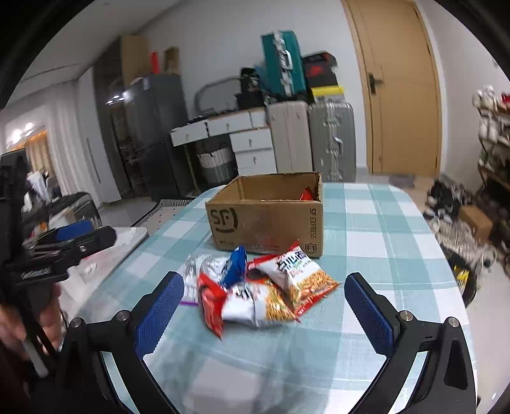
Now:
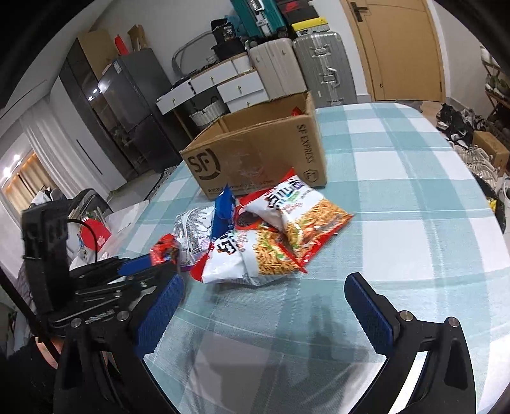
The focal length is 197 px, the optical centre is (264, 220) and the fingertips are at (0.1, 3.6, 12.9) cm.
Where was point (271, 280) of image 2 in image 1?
[271, 324]
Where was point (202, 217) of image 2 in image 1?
[215, 264]
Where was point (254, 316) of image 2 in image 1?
[252, 350]
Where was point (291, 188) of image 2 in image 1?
[296, 257]
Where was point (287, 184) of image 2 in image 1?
[294, 253]
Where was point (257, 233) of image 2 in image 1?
[267, 288]
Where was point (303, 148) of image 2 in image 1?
[310, 226]
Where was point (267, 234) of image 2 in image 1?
[274, 290]
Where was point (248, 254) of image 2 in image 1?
[259, 303]
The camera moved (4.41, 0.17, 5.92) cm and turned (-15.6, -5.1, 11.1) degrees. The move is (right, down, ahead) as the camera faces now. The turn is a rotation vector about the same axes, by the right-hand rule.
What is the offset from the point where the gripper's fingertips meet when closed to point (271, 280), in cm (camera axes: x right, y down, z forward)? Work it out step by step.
In image 1: (271, 324)
Lens distortion: too large to triangulate
Estimated depth ≈ 19.8 cm
Right of the camera ≈ 0.7 cm
Down from the camera ≈ 6.3 cm
From the fingertips = (right, down, depth) - fingertips = (0.7, 6.3, 19.8) - (0.1, 3.6, 12.9) = (0.6, 2.7, 6.9) cm
Between the fingers? no
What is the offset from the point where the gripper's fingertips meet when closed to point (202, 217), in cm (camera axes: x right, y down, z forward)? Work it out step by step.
In image 1: (215, 264)
Lens distortion: small
Corrected for the turn = (215, 264) rotated by (15.6, 5.1, -11.1) degrees = (238, 216)
Disparity in x = 238 - 202 = 36 px
Pixels from centre = 238 - 264 = -26 px
Depth = (focal length · move right - pixels from centre · move ahead) / disparity = (197 · 4.41 - (-26) · 5.92) / 36 = (868.77 - (-153.92)) / 36 = 1022.69 / 36 = 28.4 cm
Right of the camera ≈ -9.2 cm
Down from the camera ≈ -0.5 cm
From the fingertips = (right, down, depth) - fingertips = (-9.2, -0.5, 28.4) - (0.1, 3.6, 12.9) = (-9.3, -4.1, 15.5) cm
Between the fingers? no
